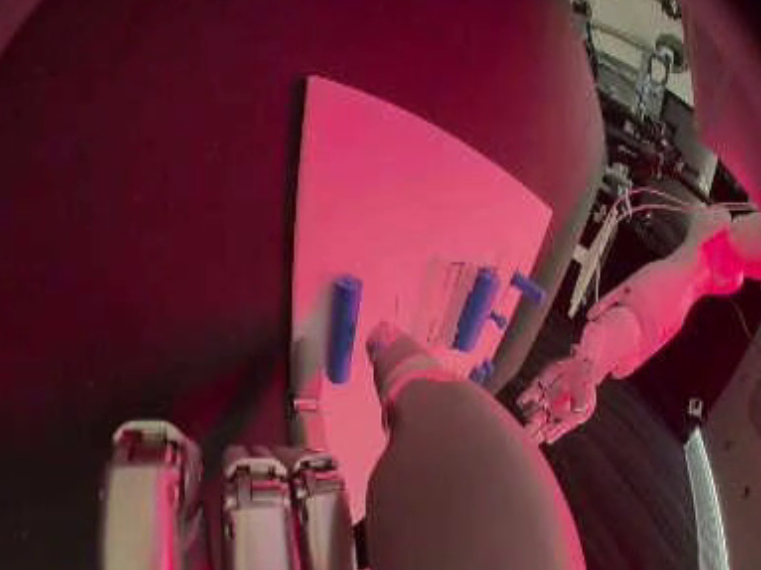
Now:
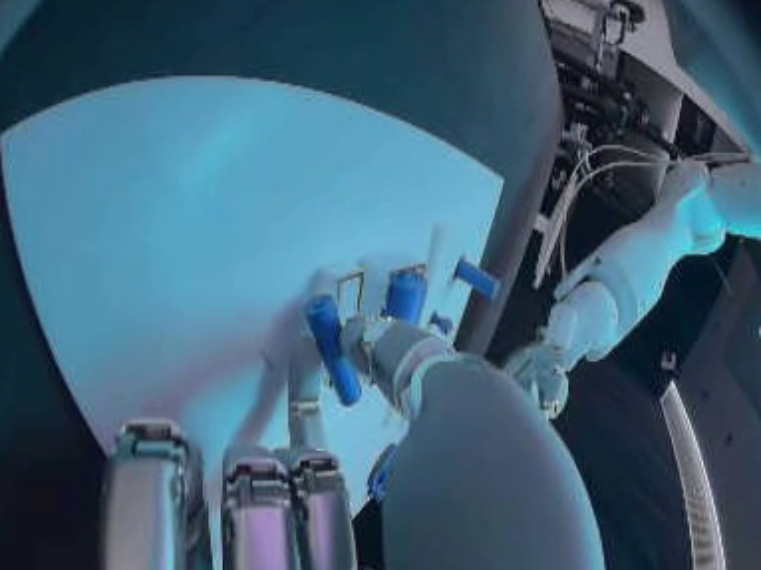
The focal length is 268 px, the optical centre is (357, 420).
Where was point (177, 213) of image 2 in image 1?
[377, 189]
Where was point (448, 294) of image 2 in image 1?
[502, 300]
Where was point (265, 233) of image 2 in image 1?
[413, 220]
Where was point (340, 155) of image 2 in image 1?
[457, 181]
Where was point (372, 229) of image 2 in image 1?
[465, 235]
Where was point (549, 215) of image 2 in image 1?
[588, 246]
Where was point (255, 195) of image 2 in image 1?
[413, 194]
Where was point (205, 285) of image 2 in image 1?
[379, 240]
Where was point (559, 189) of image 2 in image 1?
[599, 222]
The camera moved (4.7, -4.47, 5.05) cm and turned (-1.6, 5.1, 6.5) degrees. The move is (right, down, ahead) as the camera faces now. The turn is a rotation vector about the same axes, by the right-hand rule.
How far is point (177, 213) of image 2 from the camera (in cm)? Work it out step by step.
Same point in image 1: (377, 189)
Lens distortion: too large to triangulate
Depth: about 6.5 cm
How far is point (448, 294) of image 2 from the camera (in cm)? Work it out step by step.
Same point in image 1: (502, 300)
Lens distortion: too large to triangulate
Depth: about 26.4 cm
